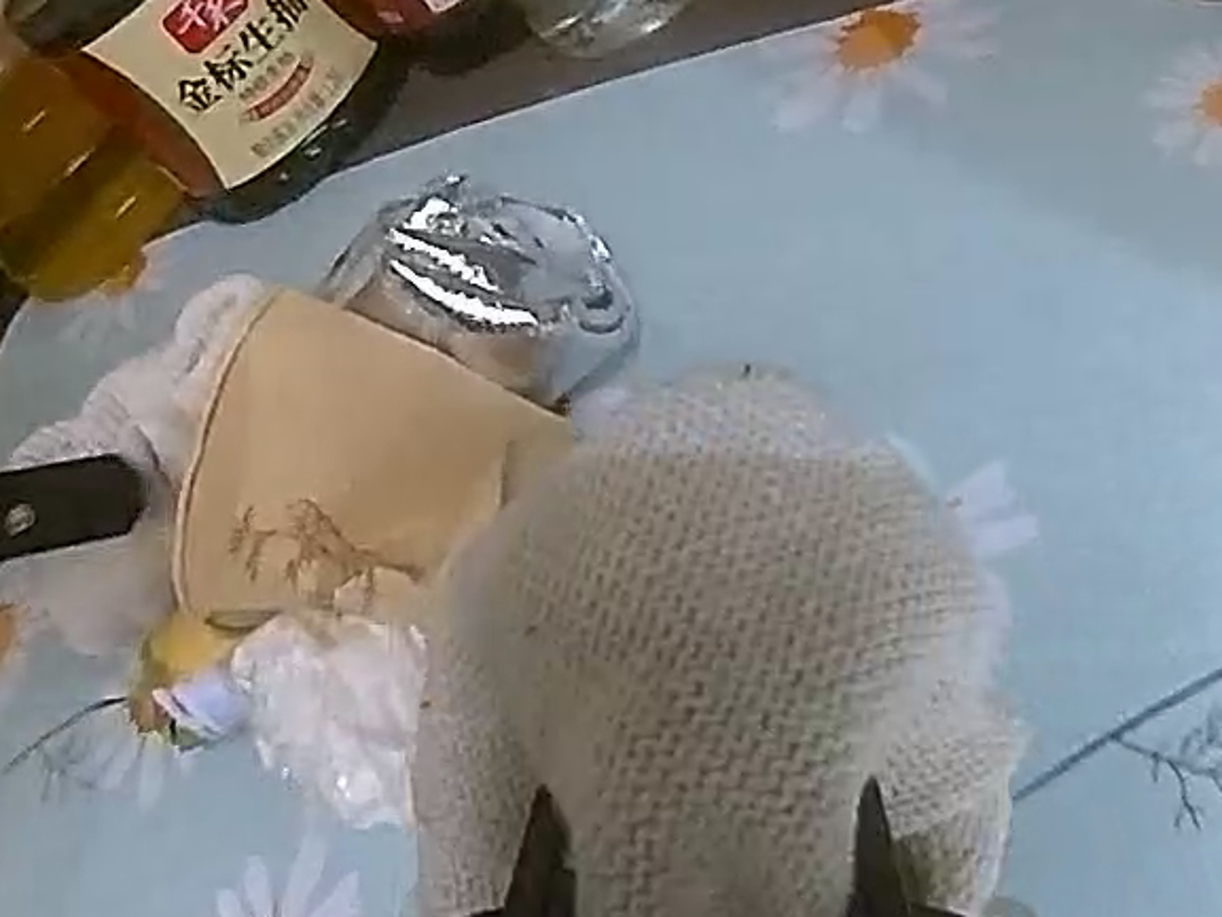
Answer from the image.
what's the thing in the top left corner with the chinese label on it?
a bottle of dark sauce
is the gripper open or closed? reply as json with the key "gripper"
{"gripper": "open"}
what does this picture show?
a gripper's dark tips are over a cream knitted item on a light blue daisy-print surface, with a tan object, something shiny and silver, crumpled white plastic and some bottles nearby.
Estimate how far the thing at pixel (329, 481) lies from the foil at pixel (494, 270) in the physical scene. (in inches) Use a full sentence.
In the real scene, the foil at pixel (494, 270) and the thing at pixel (329, 481) are separated by 2.5 inches, point to point.
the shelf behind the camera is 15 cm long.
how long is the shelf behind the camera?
the shelf behind the camera is 15 cm long.
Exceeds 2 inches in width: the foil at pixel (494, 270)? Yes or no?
yes
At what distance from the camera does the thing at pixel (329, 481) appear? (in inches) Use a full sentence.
Along the camera's viewing axis, the thing at pixel (329, 481) is 9.6 inches out.
